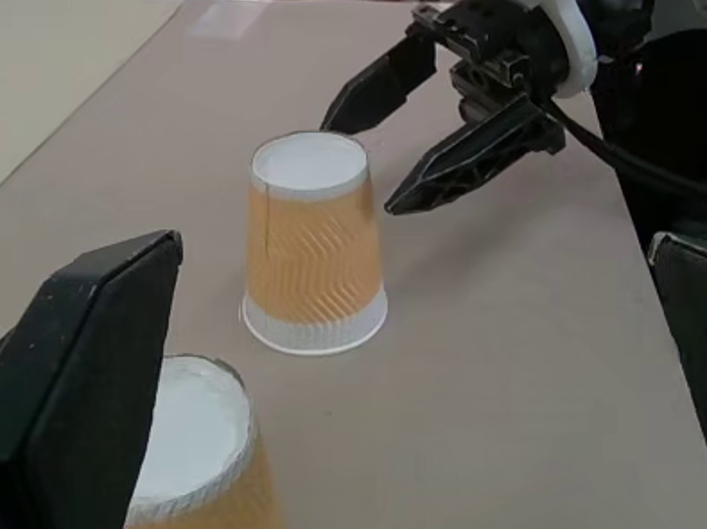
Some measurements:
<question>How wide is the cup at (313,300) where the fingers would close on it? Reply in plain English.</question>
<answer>Looks like 5.6 cm.</answer>
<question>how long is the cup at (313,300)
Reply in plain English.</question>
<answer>Estimated 9.9 cm.</answer>
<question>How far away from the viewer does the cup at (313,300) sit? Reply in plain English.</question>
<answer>The cup at (313,300) sits about 30.6 cm away.</answer>
